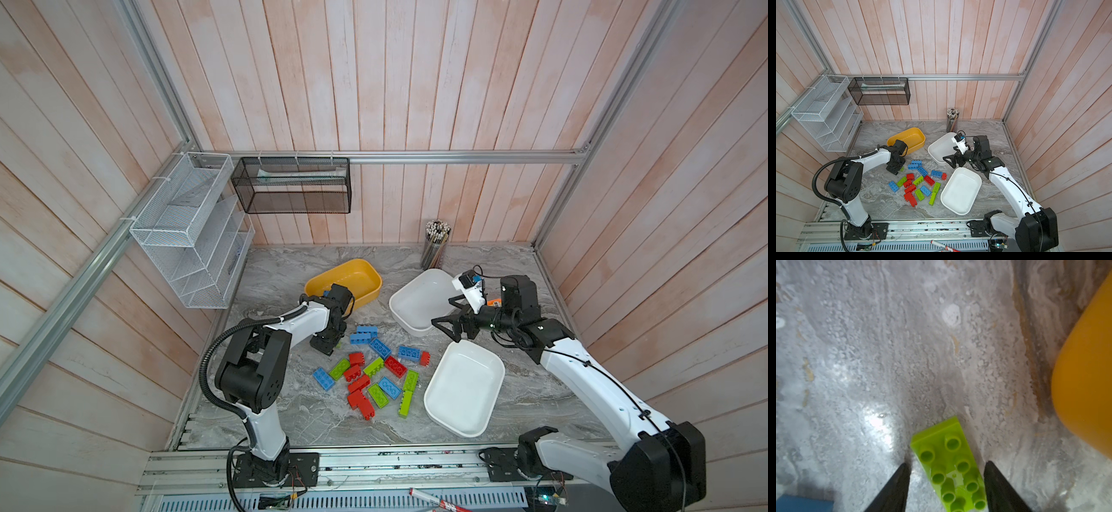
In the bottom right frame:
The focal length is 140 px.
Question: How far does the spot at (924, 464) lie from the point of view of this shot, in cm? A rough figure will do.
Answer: It's roughly 8 cm from the lens.

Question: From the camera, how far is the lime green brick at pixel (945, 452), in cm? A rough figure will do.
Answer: Estimated at 8 cm.

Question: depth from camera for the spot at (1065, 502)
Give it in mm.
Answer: Around 118 mm.

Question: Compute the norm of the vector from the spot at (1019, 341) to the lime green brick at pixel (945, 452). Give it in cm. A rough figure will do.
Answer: Best guess: 7 cm.

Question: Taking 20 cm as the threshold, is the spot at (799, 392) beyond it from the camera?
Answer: Nope.

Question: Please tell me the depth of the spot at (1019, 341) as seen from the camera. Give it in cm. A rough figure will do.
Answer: Its depth is about 8 cm.

